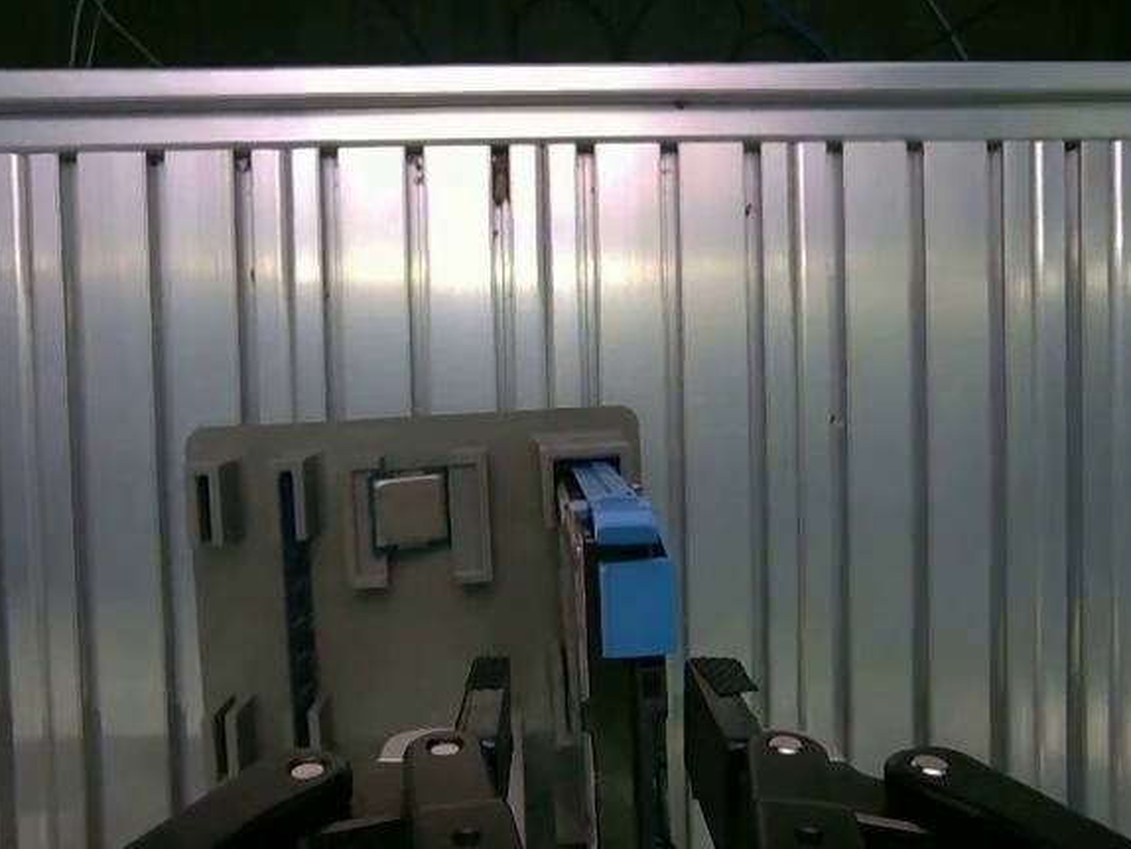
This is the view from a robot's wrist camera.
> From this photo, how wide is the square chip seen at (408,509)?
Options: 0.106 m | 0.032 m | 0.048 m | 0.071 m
0.032 m
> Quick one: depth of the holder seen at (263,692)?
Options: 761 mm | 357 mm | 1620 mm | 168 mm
357 mm
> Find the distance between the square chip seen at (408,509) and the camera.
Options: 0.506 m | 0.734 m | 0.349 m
0.349 m
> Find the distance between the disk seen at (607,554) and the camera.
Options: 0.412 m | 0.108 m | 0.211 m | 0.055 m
0.211 m
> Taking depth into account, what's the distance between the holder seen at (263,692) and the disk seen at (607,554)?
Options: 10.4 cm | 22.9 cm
22.9 cm
